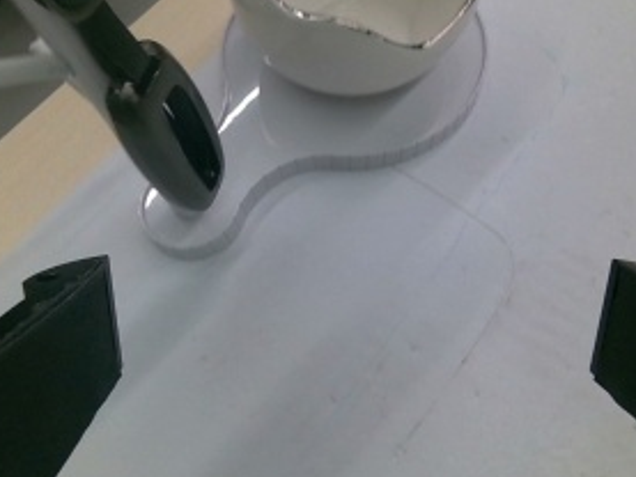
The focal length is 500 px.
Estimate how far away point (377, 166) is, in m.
0.297
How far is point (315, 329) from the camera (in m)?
0.263
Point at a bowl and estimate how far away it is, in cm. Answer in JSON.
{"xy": [354, 33], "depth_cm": 22.2}
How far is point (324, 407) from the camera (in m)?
0.247
